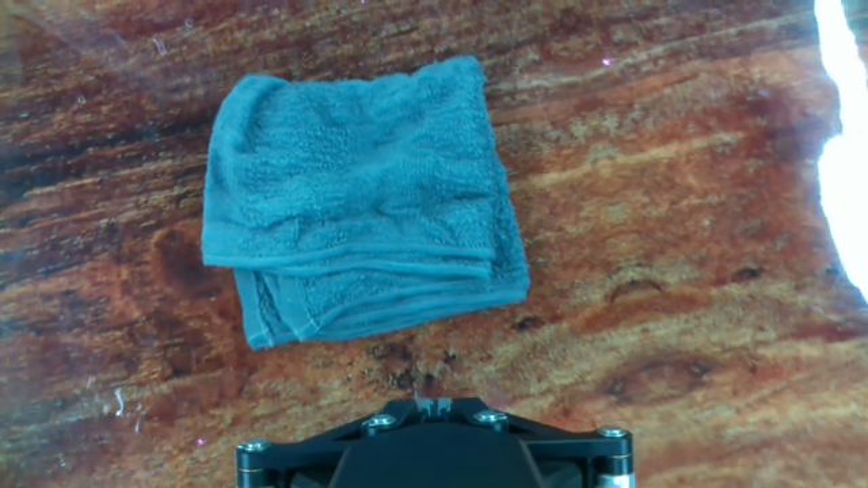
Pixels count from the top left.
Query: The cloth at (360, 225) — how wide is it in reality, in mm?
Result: about 195 mm
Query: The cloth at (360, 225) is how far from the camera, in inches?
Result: about 15.1 in
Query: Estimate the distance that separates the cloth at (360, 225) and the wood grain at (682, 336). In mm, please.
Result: about 223 mm
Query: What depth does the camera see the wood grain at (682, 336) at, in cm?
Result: about 40.5 cm
